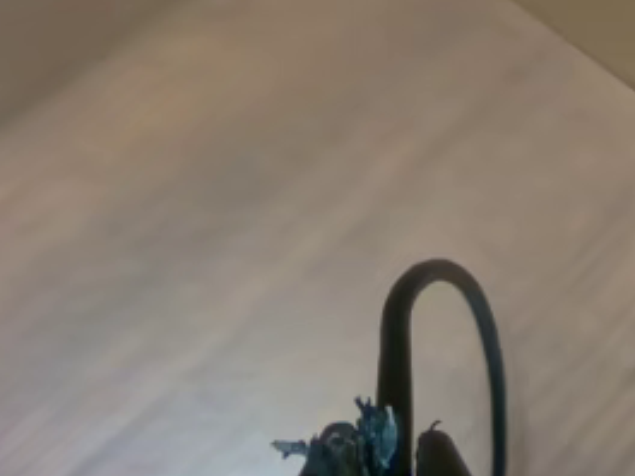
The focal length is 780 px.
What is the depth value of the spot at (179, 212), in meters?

0.392 meters.

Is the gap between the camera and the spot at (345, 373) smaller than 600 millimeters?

Yep.

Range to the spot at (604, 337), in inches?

13.6 inches.

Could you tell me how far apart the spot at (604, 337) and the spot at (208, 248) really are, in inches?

7.5 inches.

